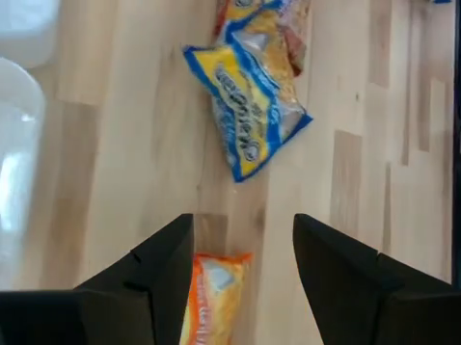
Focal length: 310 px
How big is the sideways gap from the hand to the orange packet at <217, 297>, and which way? 0.9 cm left
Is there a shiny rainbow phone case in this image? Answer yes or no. no
